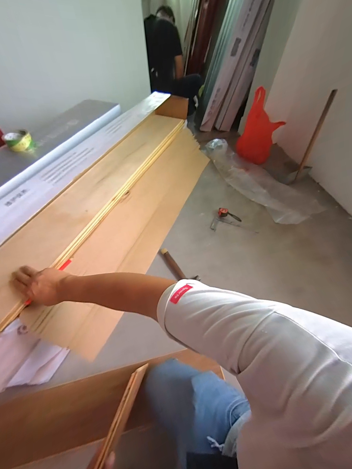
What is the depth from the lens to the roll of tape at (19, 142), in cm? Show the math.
Edge pixels: (2, 140), (32, 140)
True span across the view ≈ 11.7 cm
Apparent span = 32 - 2 = 30 px
Focal length ≈ 180 px
Depth = focal length * true span / apparent span = 180 * 11.7 / 30 = 70.2 cm
